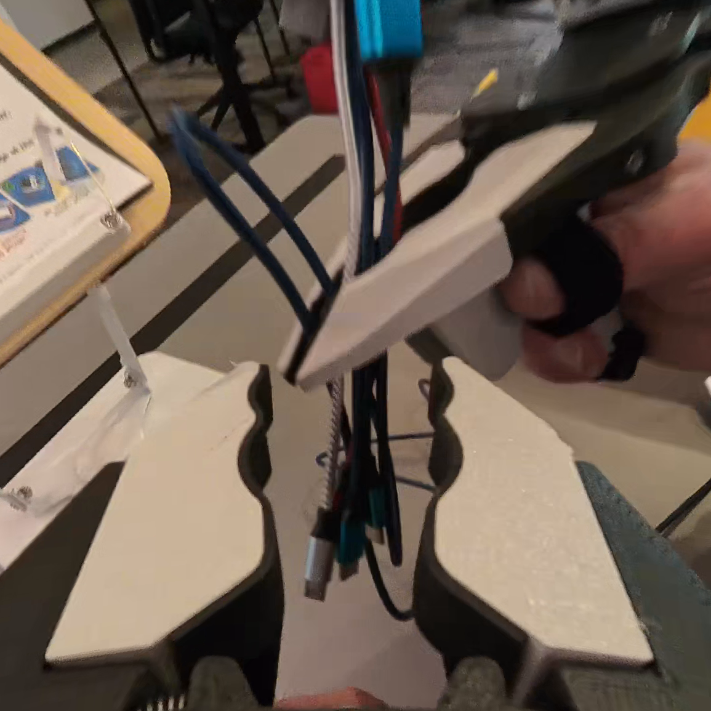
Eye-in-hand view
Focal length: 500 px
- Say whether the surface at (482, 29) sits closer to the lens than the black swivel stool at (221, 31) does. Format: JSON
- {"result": false}
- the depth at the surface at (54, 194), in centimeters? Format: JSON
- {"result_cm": 33.3}
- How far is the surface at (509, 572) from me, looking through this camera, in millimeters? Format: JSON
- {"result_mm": 68}
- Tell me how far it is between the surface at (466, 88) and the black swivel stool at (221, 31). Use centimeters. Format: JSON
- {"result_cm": 118.1}
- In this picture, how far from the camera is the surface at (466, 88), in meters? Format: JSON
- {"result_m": 2.615}
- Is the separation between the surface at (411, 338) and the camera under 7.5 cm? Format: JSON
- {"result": false}
